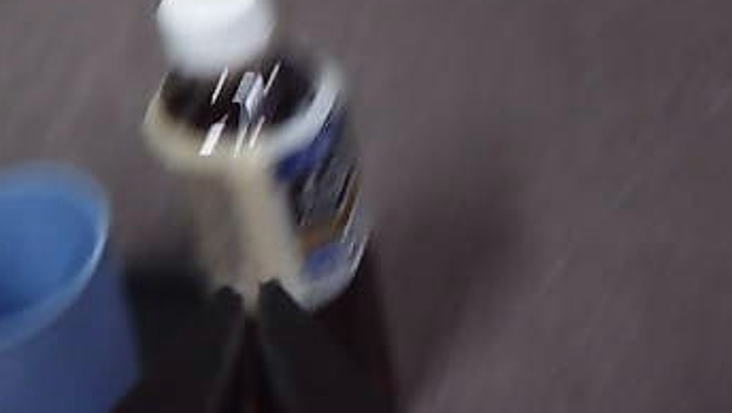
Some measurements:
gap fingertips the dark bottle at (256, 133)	14.8 cm
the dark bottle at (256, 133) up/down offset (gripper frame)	3.8 cm down
